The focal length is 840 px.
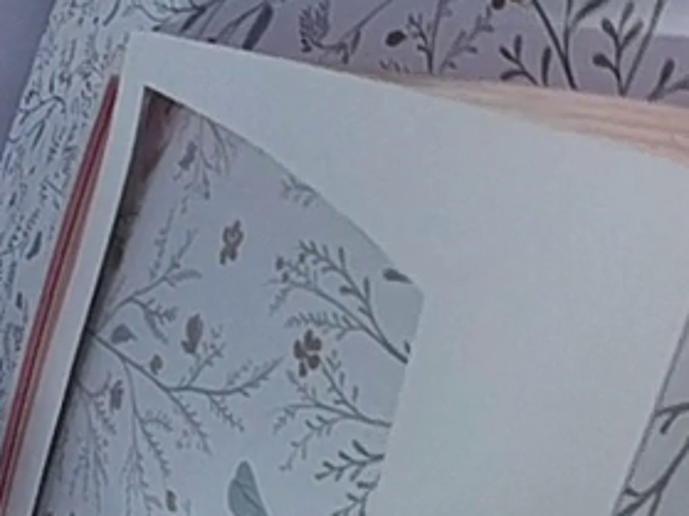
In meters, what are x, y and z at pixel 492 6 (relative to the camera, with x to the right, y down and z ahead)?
(0.041, -0.071, 0.227)

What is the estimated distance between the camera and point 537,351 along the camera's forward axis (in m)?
0.084

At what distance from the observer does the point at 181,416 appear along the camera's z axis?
31.6cm

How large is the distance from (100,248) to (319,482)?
0.225m

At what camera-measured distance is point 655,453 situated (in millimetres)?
154

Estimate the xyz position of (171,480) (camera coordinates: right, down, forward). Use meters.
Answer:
(-0.067, 0.085, 0.312)

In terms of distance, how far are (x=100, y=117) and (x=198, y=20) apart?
0.263 ft

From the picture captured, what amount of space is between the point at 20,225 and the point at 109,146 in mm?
206

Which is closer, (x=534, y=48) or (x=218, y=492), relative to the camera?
(x=534, y=48)

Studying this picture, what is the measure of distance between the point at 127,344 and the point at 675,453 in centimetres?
27.9

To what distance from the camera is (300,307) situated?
0.874 feet

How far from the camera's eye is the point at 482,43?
228mm

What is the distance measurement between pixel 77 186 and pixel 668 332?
41.6 cm

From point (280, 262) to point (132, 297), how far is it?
0.126 metres

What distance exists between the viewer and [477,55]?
228 mm

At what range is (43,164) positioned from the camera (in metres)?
0.589

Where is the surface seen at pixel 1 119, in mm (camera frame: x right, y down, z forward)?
(-336, -136, 772)

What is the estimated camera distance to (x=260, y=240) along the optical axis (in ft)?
0.980

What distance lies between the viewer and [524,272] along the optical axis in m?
0.088
